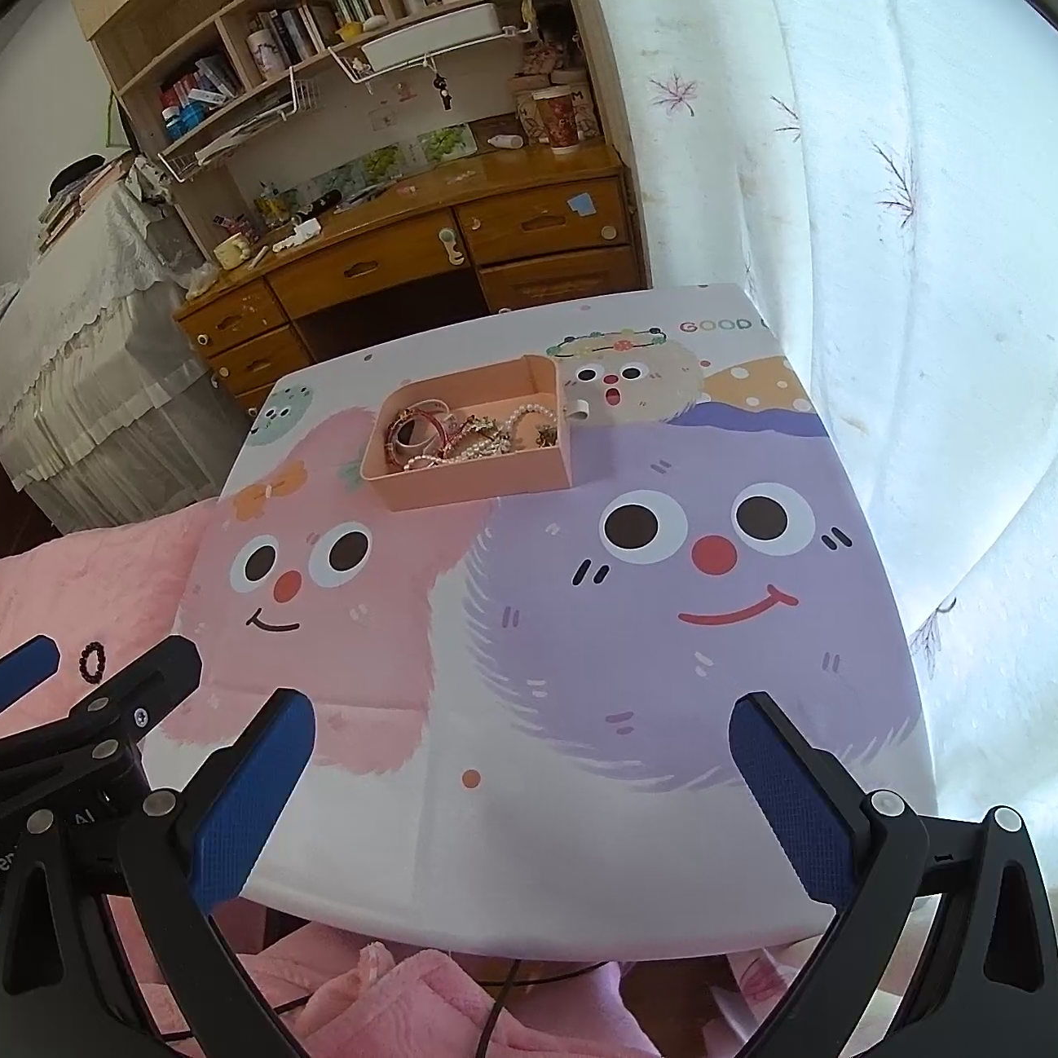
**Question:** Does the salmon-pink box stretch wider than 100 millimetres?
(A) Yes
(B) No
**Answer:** A

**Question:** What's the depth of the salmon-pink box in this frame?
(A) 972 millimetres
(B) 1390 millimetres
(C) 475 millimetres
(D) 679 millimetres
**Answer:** C

